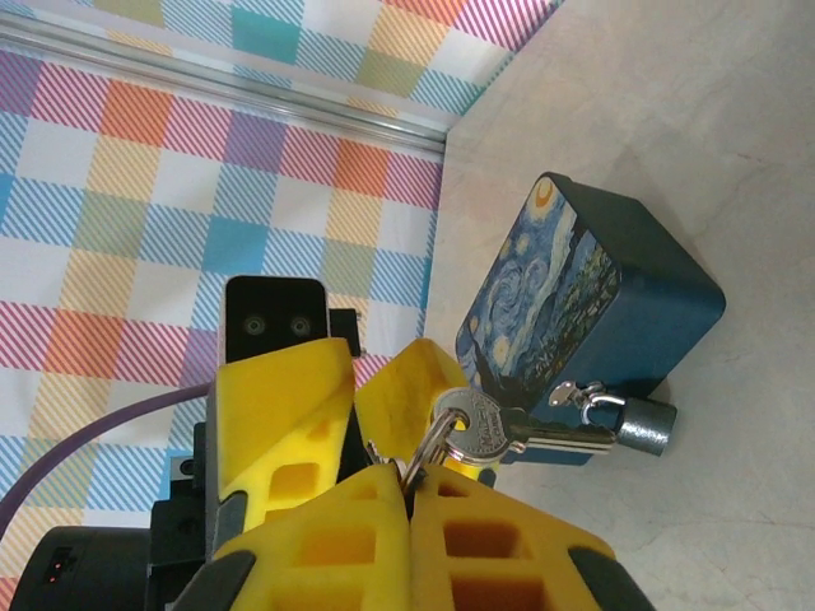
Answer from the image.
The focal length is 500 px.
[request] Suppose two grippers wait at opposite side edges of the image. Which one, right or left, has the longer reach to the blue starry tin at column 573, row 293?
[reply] left
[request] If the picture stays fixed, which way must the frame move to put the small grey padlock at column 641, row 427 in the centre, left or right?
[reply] right
